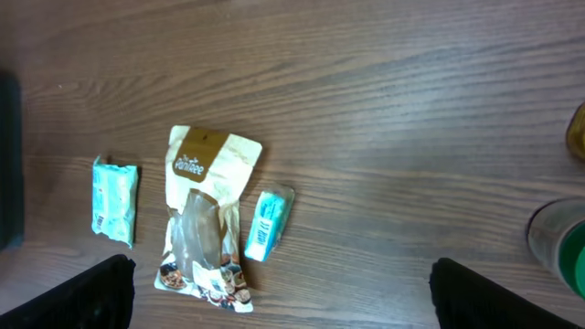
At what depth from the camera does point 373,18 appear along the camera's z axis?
0.30 m

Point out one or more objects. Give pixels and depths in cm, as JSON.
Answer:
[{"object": "small teal box", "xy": [268, 224], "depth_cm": 30.7}, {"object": "green-lidded jar", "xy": [562, 247], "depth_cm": 20.5}, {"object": "brown snack pouch", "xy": [206, 215], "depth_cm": 33.9}, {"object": "teal packet", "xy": [115, 199], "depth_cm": 42.9}]

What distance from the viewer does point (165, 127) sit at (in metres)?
0.41

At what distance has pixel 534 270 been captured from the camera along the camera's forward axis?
265 mm

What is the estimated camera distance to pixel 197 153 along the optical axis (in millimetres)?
348

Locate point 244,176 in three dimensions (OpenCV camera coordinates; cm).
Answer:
(-5.0, 1.5, 32.9)

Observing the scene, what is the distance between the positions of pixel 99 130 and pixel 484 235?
535mm

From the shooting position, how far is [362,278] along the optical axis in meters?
0.33

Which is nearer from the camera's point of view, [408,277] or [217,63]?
[408,277]

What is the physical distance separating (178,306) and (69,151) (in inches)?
12.55

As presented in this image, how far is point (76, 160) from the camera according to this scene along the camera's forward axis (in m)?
0.49

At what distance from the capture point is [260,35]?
0.35 m

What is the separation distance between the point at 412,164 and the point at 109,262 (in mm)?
279

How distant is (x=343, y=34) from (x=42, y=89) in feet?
1.73

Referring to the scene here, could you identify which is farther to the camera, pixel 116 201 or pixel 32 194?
pixel 32 194

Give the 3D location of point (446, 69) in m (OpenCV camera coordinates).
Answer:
(0.150, -0.089, 0.282)

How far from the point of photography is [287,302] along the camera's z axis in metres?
0.36

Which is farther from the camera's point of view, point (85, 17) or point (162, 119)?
point (85, 17)
